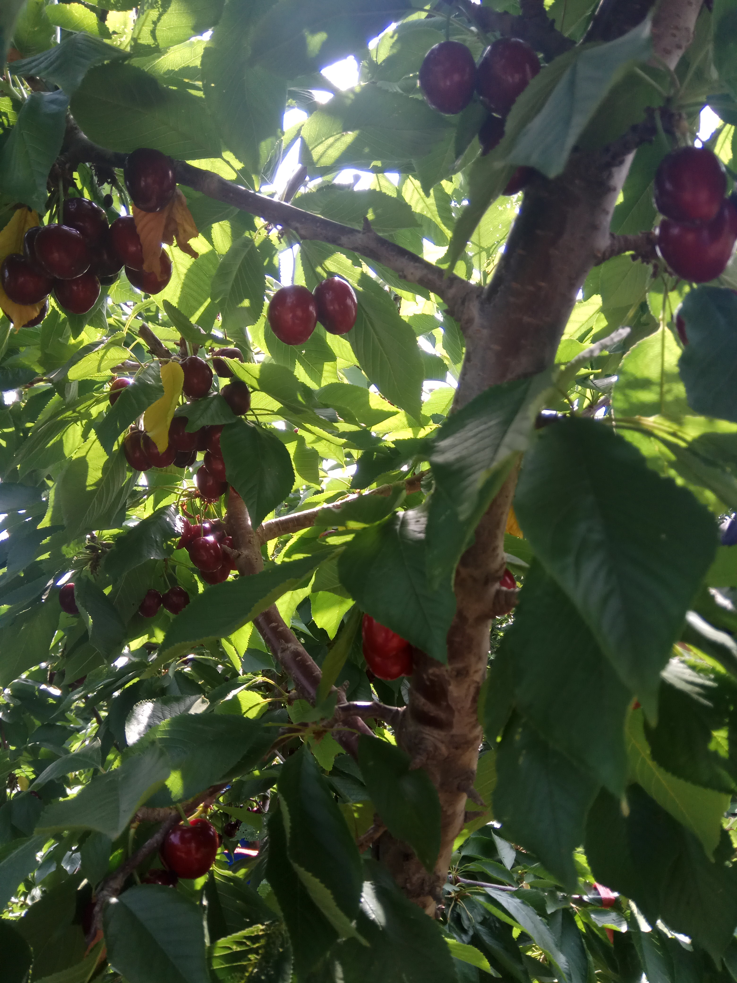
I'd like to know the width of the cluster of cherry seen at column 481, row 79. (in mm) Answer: 40 mm
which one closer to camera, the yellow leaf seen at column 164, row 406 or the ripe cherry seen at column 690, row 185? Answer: the ripe cherry
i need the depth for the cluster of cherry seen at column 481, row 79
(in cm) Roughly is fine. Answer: 30 cm
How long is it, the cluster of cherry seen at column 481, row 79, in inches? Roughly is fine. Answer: 2 in
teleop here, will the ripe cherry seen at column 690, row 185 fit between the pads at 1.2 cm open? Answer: no
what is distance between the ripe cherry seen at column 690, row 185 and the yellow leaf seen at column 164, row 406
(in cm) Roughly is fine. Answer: 26 cm
